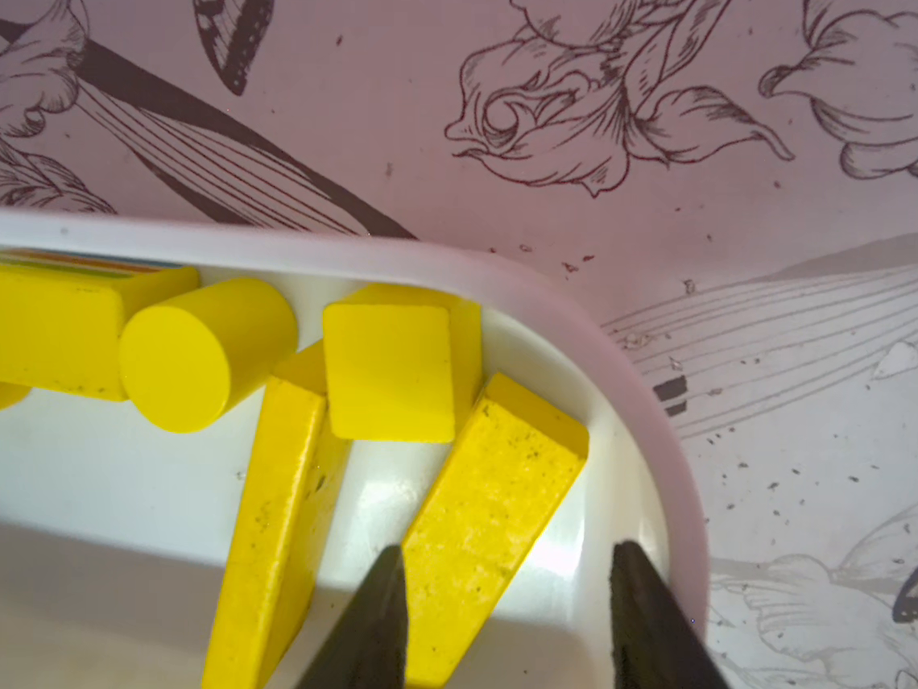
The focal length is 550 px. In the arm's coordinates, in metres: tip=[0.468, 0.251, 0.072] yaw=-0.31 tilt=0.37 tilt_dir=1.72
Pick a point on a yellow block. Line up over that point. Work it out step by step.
Yellow block: at (519, 450)
Going straight down, the gripper lands at: (538, 466)
Error right in the image ≈ -0.005 m
Error up in the image ≈ 0.004 m
Image right, in the arm's axes = (cos(yaw), sin(yaw)) = (cos(-0.31), sin(-0.31)) = (0.952, -0.305)
Image up, in the arm's axes = (-sin(yaw), cos(yaw)) = (0.305, 0.952)
Move = error right × image right + error up × image up = -0.005 × (0.952, -0.305) + 0.004 × (0.305, 0.952) = (-0.004, 0.005) m
Goal = tip + move = (0.468, 0.251) + (-0.004, 0.005) = (0.464, 0.256) m
Distance to move = √((-0.004)² + 0.005²) = 0.006 m
Lined up already (within 0.02 m)? 0.006 < 0.02, so yes
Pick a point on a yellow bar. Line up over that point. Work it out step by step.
Yellow bar: at (299, 453)
Going straight down, the gripper lands at: (538, 466)
Error right in the image ≈ -0.057 m
Error up in the image ≈ 0.003 m
Image right, in the arm's axes = (cos(yaw), sin(yaw)) = (cos(-0.31), sin(-0.31)) = (0.952, -0.305)
Image up, in the arm's axes = (-sin(yaw), cos(yaw)) = (0.305, 0.952)
Move = error right × image right + error up × image up = -0.057 × (0.952, -0.305) + 0.003 × (0.305, 0.952) = (-0.053, 0.020) m
Goal = tip + move = (0.468, 0.251) + (-0.053, 0.020) = (0.415, 0.271) m
Distance to move = √((-0.053)² + 0.020²) = 0.057 m
Lined up already (within 0.02 m)? 0.057 ≥ 0.02, so no
